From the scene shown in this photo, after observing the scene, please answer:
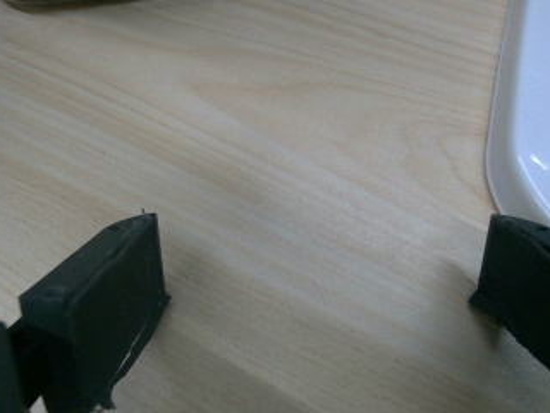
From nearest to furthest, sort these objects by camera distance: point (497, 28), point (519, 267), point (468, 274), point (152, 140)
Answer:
point (519, 267) < point (468, 274) < point (152, 140) < point (497, 28)

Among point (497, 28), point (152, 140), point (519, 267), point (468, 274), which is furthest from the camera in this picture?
point (497, 28)

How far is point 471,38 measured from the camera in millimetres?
145

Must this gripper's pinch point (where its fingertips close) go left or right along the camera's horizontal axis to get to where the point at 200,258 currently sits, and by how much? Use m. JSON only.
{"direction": "left", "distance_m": 0.034}

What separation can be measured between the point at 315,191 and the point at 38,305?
0.08 m

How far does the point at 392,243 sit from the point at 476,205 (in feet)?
0.10

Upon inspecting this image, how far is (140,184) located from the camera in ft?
0.39

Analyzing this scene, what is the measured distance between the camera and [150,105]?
133 millimetres

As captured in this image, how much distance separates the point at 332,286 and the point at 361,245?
0.049 ft

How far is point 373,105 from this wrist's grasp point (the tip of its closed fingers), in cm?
5.1

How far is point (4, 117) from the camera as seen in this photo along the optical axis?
0.434ft

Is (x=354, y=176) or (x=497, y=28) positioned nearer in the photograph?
(x=354, y=176)

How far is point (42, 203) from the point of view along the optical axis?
115 mm

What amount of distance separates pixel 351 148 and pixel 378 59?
4.5 centimetres

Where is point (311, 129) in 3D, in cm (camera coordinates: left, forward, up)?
(-1.3, 12.6, 2.6)

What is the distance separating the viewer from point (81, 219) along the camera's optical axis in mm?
112

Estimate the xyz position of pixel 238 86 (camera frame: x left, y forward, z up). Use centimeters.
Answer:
(1.3, 13.6, 4.3)

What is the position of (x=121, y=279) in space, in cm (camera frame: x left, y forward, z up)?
(2.7, 6.6, -1.3)

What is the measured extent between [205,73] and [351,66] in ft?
0.18

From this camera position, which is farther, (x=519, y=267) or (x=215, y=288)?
(x=215, y=288)

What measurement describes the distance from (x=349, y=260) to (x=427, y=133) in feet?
0.18

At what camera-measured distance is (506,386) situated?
8.7 centimetres

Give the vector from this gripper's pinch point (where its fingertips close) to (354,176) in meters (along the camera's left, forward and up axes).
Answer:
(-0.012, 0.004, 0.016)

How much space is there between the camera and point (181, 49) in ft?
0.48

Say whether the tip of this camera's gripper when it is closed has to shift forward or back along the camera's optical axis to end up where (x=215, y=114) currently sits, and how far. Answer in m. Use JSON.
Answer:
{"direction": "forward", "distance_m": 0.018}

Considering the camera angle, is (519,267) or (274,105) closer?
(519,267)

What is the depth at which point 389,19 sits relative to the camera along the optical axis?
152mm
